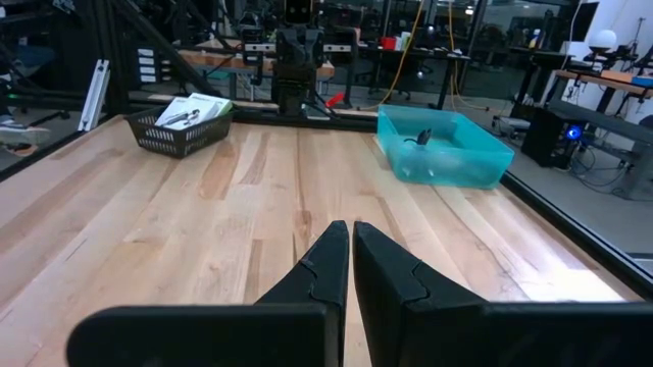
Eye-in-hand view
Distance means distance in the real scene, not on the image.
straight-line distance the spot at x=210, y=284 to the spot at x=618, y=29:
443.1 cm.
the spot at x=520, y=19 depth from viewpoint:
406.6 cm.
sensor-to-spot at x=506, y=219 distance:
46.1 cm.
